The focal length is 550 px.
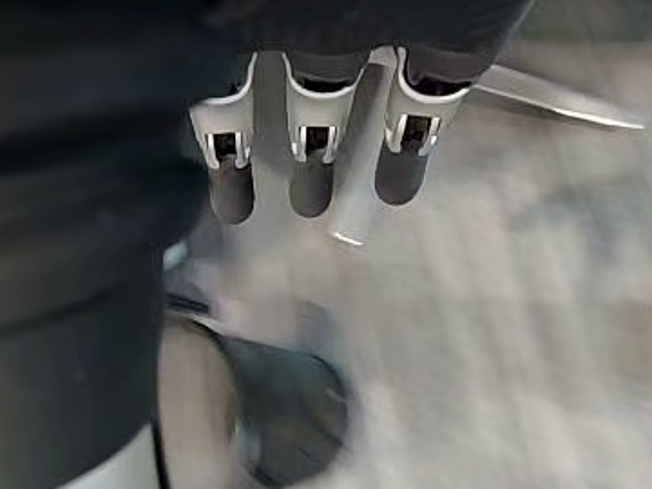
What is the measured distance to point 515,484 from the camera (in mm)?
580

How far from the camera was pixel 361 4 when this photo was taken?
0.221 feet

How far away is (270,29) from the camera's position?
0.068 metres

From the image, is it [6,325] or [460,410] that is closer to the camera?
[6,325]

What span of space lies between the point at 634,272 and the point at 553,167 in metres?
0.134

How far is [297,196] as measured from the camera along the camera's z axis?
0.176 m

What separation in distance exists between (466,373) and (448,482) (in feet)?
0.388

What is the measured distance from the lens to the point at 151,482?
64mm

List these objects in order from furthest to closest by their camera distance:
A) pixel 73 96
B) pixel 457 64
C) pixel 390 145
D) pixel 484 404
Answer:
pixel 484 404 > pixel 390 145 > pixel 457 64 > pixel 73 96

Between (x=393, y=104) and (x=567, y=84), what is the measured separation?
1.817ft

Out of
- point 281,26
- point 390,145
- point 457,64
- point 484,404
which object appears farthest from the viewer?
point 484,404

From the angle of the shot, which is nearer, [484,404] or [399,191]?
[399,191]

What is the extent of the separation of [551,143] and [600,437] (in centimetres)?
30.4

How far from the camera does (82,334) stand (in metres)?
0.055

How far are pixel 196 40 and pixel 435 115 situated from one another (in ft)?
0.320

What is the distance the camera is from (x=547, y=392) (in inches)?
22.88

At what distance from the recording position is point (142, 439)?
0.208 ft

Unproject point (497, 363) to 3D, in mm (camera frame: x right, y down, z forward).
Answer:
(183, 128, 608)

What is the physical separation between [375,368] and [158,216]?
2.096ft

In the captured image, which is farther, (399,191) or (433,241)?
(433,241)

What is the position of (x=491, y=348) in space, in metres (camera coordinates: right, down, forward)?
(0.179, 0.113, 0.614)

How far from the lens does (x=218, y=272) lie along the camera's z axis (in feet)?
2.712

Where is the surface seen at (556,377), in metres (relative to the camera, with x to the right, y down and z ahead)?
(0.233, 0.135, 0.580)
